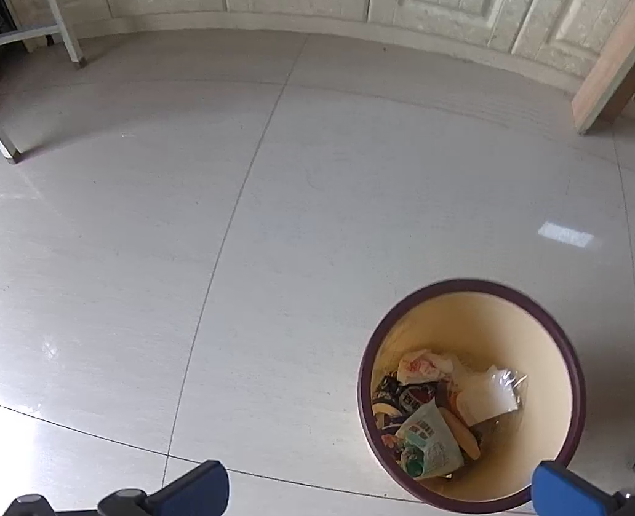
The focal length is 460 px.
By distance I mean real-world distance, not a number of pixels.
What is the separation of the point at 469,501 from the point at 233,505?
0.373 meters

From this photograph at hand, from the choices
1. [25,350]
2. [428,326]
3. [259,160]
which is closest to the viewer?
[428,326]

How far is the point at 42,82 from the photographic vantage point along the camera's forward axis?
106.8 cm

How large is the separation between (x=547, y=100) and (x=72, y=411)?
1.200m

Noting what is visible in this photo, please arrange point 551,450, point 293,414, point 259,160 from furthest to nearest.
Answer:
point 259,160 → point 293,414 → point 551,450

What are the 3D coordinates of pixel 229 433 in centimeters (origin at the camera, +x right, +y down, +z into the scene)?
(-13.6, 25.5, 64.3)

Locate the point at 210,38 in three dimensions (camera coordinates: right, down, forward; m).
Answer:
(-0.288, -0.582, 1.084)

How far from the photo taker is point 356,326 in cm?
71.8

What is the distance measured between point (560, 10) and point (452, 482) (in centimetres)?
97.7

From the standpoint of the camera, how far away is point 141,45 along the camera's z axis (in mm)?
1095

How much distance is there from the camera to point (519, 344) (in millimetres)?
505

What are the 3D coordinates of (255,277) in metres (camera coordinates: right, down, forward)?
(-0.102, 0.031, 0.761)

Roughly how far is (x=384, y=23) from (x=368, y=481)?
978mm

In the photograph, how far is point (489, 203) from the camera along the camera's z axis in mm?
832

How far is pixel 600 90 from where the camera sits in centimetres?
83.0

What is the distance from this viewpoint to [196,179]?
33.91 inches

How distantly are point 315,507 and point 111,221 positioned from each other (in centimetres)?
63.1

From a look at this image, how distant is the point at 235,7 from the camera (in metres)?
1.028

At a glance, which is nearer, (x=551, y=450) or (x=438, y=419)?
(x=551, y=450)

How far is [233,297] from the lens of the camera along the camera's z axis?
745 mm

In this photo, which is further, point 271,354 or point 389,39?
point 389,39

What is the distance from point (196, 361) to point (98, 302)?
8.82 inches
